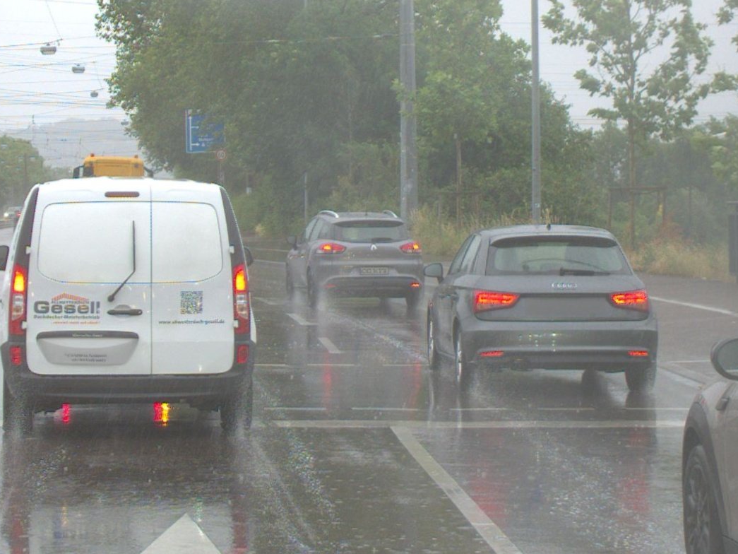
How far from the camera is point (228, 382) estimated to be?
16032mm

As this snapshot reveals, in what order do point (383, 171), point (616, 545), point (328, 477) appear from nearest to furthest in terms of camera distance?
1. point (328, 477)
2. point (616, 545)
3. point (383, 171)

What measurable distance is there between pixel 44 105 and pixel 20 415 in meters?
2.04

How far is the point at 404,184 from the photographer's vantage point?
71.2m

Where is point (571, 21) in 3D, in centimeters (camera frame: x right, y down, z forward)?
(412, -515, 4933)

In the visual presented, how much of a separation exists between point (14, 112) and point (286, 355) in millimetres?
2410

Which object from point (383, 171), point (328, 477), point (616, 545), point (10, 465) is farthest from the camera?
point (383, 171)

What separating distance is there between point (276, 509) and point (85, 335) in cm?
173

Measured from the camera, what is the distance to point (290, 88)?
7695cm

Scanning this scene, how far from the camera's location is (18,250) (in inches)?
730

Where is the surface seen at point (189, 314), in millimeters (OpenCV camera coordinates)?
(-1189, 249, 16041)

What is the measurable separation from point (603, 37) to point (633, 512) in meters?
29.9

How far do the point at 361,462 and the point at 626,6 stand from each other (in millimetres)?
34609

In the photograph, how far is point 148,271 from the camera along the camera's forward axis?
16.0 m

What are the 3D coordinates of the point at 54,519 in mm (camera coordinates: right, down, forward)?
(-2084, 1592, 15977)

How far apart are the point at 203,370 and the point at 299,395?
654 mm

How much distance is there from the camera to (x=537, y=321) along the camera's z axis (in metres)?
19.9

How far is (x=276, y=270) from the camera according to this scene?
16232 millimetres

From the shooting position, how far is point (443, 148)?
233 ft

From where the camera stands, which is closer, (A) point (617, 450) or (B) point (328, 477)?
(B) point (328, 477)

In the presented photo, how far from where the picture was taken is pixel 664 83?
49369mm

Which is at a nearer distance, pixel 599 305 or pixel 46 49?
pixel 46 49

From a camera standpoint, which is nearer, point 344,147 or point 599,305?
point 599,305
